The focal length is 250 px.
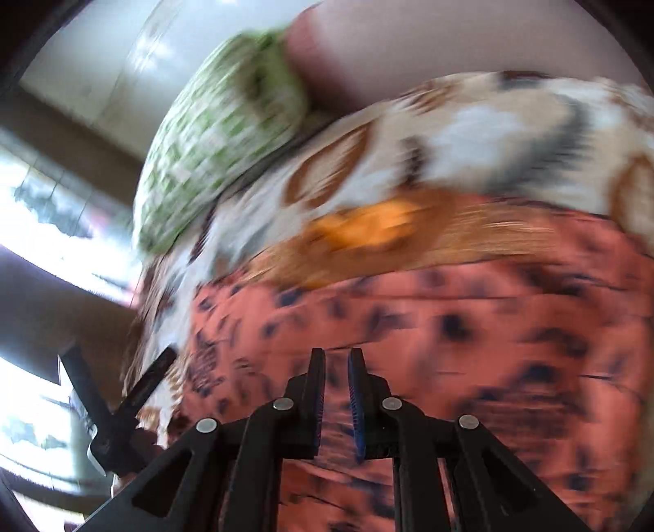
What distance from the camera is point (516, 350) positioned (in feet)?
0.36

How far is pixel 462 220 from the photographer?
0.17 meters

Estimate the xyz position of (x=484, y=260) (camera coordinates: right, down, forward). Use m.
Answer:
(0.102, -0.018, 0.144)

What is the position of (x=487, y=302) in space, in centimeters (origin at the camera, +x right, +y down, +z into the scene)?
(9.4, 0.8, 13.0)

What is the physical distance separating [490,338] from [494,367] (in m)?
0.02

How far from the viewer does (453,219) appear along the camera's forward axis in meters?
0.17

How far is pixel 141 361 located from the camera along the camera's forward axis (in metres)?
0.46

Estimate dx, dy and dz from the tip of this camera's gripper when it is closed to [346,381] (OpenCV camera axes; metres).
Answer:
(0.010, 0.030, 0.042)

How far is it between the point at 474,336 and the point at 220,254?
1.246 ft

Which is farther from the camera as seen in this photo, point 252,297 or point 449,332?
point 252,297

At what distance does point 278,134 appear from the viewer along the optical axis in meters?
0.32

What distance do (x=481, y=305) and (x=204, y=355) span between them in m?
0.28

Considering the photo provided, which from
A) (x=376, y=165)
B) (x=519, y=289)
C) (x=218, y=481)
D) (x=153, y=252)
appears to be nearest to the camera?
(x=218, y=481)

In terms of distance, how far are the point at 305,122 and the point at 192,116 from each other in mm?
209

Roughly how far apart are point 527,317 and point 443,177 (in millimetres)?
156

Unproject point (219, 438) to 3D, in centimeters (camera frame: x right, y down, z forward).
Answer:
(-3.4, 4.6, 6.1)

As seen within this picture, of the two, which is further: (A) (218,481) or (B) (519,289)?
(B) (519,289)

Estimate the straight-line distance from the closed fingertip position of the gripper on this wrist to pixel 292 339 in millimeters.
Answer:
84

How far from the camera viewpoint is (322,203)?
0.29 m

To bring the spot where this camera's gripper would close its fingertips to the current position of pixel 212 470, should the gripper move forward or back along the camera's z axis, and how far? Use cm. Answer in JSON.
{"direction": "back", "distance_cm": 7.9}

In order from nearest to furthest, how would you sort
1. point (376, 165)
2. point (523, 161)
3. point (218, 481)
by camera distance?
point (218, 481), point (523, 161), point (376, 165)

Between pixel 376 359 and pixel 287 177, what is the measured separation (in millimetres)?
308

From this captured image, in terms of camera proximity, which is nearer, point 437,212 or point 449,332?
point 449,332

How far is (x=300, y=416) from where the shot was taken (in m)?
0.07

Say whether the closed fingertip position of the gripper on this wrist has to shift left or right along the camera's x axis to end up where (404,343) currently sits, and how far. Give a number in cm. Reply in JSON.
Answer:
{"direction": "right", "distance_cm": 4.7}

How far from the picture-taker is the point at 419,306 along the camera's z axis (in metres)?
0.16

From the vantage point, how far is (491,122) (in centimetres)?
19.2
